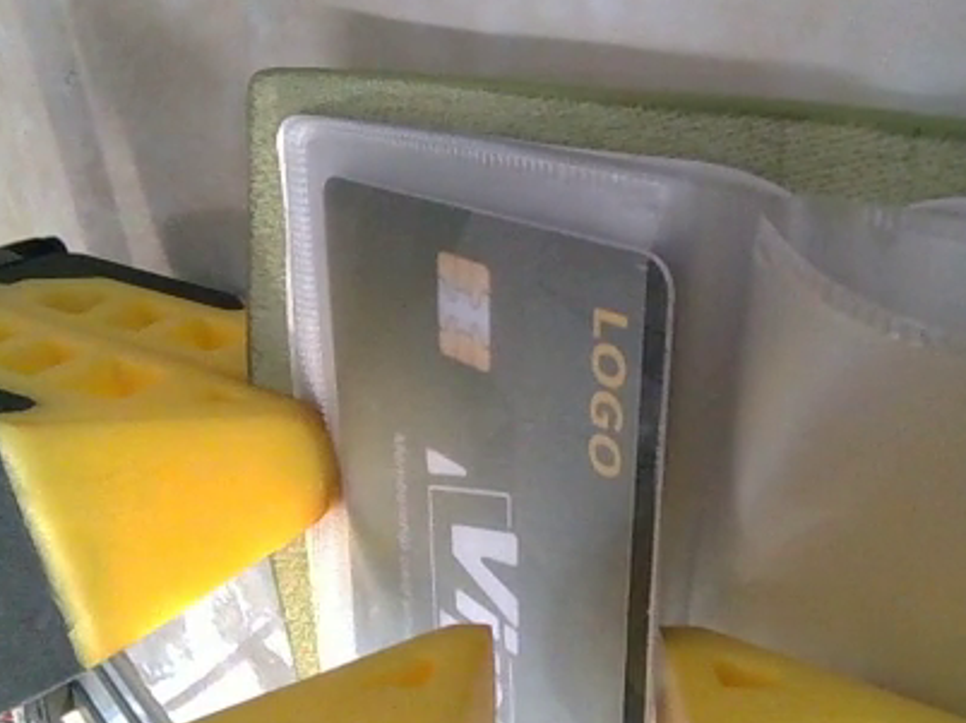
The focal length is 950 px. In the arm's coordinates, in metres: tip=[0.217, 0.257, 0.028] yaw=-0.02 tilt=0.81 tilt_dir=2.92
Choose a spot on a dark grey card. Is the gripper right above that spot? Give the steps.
Dark grey card: at (501, 383)
Spot straight below the gripper: (650, 626)
Offset right in the picture ≈ -0.021 m
Offset up in the picture ≈ 0.023 m
Picture right, in the arm's axes = (cos(yaw), sin(yaw)) = (cos(-0.02), sin(-0.02)) = (1.000, -0.020)
Picture up, in the arm's axes = (-sin(yaw), cos(yaw)) = (0.020, 1.000)
Move = offset right × picture right + offset up × picture up = -0.021 × (1.000, -0.020) + 0.023 × (0.020, 1.000) = (-0.021, 0.023) m
Goal = tip + move = (0.217, 0.257) + (-0.021, 0.023) = (0.196, 0.280) m
Length of the move = √((-0.021)² + 0.023²) = 0.031 m
Lined up (within 0.02 m)? 0.031 ≥ 0.02, so no
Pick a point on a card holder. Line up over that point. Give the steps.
Card holder: at (811, 147)
Spot straight below the gripper: (650, 626)
Offset right in the picture ≈ 0.012 m
Offset up in the picture ≈ 0.051 m
Picture right, in the arm's axes = (cos(yaw), sin(yaw)) = (cos(-0.02), sin(-0.02)) = (1.000, -0.020)
Picture up, in the arm's axes = (-sin(yaw), cos(yaw)) = (0.020, 1.000)
Move = offset right × picture right + offset up × picture up = 0.012 × (1.000, -0.020) + 0.051 × (0.020, 1.000) = (0.013, 0.051) m
Goal = tip + move = (0.217, 0.257) + (0.013, 0.051) = (0.230, 0.308) m
Length of the move = √(0.013² + 0.051²) = 0.053 m
Lined up to begin with (within 0.02 m)? 0.053 ≥ 0.02, so no
